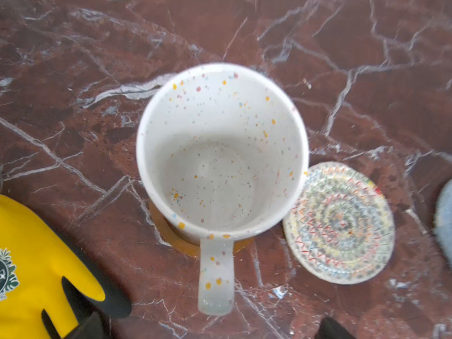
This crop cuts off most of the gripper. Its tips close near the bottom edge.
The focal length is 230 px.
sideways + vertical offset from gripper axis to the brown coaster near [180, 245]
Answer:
22 millimetres to the left, 35 millimetres down.
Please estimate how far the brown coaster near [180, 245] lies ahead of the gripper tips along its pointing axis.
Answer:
Approximately 101 millimetres.
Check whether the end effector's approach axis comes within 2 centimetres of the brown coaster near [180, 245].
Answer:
No.
